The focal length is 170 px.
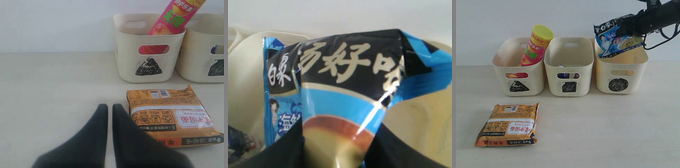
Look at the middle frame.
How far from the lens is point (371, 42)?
0.260ft

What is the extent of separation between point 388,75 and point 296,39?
0.273 meters

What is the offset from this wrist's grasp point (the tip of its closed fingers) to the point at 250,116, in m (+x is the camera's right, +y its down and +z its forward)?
(-0.182, 0.049, 0.238)

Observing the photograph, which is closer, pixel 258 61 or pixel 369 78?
pixel 369 78

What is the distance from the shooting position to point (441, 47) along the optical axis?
206mm

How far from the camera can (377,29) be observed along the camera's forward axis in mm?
243

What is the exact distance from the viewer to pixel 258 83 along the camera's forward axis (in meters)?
0.368

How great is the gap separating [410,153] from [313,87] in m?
0.048

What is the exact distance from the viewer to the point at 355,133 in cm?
6.5

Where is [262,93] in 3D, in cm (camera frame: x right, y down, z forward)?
(-16.8, 3.7, 37.8)

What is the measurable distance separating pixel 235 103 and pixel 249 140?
7.7 centimetres

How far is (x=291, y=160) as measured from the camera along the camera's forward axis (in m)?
0.065

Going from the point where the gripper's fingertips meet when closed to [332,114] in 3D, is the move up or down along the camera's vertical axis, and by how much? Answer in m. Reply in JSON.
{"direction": "up", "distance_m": 0.017}

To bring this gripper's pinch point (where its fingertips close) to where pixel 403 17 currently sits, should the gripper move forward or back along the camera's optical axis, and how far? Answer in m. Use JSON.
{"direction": "forward", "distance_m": 0.091}

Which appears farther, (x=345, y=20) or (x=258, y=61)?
(x=258, y=61)

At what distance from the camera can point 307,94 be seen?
7.5 cm

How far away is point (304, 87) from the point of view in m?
0.077

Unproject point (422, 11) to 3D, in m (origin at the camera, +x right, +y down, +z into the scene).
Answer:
(0.093, -0.074, 0.196)

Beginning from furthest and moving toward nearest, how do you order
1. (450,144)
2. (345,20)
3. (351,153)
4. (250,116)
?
(250,116) → (345,20) → (450,144) → (351,153)

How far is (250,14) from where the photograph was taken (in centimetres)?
32.1

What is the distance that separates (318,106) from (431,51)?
51mm

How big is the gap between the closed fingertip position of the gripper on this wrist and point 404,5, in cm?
15.6

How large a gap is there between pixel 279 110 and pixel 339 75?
7.1 centimetres

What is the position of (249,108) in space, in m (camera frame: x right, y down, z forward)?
(-0.184, 0.064, 0.354)

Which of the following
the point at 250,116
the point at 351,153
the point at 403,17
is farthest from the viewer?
the point at 250,116

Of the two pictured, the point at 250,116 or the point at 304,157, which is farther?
the point at 250,116

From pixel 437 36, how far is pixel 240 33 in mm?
363
